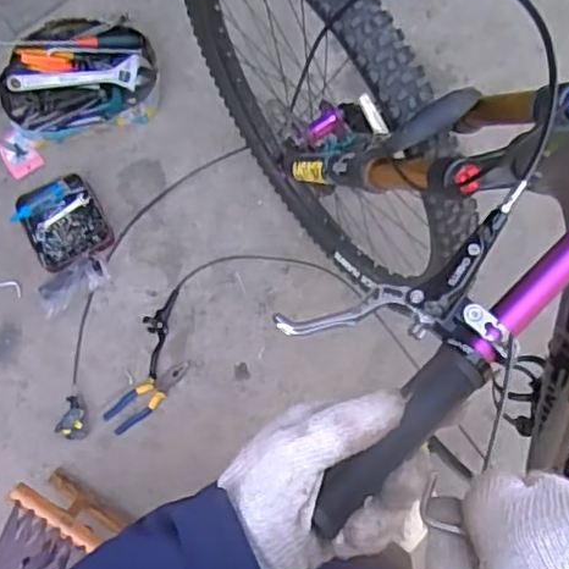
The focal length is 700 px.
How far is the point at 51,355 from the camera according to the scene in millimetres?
1329

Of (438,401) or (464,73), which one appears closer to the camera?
(438,401)

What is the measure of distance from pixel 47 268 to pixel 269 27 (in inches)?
24.58

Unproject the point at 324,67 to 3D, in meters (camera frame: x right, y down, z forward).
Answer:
(0.056, -0.317, 1.075)

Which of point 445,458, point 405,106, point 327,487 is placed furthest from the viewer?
point 445,458

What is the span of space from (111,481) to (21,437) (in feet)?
0.64

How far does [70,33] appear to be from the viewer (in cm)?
139.8

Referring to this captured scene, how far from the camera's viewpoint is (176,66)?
1.43 m

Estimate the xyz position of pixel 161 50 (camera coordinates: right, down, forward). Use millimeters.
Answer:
(-245, -460, 1418)

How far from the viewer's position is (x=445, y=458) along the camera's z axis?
1155 millimetres

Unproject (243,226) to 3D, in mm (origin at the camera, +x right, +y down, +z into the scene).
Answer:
(-84, -115, 1421)

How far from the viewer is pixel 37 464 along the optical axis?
1287 mm

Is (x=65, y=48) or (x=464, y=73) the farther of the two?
(x=464, y=73)

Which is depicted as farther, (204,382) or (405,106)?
(204,382)

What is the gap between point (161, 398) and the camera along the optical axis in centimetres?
132.9

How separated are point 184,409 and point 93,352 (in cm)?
21.2

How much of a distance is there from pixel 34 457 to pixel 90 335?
259mm

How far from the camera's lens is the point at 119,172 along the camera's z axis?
4.641 ft

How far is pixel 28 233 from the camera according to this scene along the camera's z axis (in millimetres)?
1324

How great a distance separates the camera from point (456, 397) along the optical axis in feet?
1.31

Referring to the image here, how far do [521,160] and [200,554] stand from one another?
47.9 cm

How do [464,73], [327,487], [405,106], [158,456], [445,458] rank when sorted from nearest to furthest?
[327,487]
[405,106]
[445,458]
[158,456]
[464,73]

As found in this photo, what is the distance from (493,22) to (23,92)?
3.284ft
